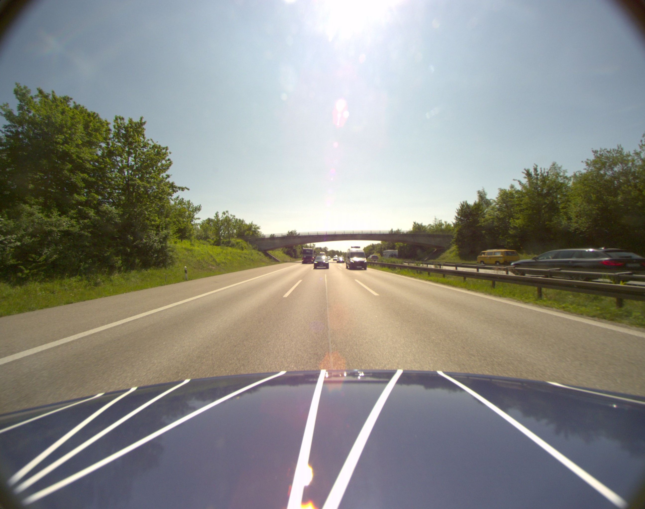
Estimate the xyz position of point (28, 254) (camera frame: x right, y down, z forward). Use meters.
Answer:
(-14.18, -0.10, 10.90)

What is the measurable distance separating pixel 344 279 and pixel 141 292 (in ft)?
38.3

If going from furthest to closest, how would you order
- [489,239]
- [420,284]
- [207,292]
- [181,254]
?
[489,239] → [181,254] → [420,284] → [207,292]

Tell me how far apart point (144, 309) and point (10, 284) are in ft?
26.7

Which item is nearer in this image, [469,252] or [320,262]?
[320,262]

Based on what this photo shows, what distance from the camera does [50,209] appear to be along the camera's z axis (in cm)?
1254

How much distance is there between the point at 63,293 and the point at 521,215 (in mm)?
50799

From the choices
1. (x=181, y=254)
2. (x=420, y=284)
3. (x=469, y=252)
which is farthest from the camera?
(x=469, y=252)

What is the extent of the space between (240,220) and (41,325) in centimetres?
6935

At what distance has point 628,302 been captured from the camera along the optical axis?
486 centimetres

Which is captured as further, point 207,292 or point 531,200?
point 531,200

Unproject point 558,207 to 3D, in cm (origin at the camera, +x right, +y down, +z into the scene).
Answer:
(3384, -713, 3264)

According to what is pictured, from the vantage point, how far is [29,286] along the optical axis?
10544mm

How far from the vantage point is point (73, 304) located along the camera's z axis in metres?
8.70

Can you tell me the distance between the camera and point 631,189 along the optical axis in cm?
2117

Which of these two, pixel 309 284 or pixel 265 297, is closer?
pixel 265 297

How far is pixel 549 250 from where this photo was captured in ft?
103

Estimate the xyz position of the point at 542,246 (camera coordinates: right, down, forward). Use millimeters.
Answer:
(32217, -1492, 33385)

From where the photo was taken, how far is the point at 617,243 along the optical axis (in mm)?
23884

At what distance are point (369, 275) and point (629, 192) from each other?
24.4 metres

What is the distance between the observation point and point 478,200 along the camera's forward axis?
52.4 metres

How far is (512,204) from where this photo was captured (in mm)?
36665

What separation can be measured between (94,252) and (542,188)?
54.0m
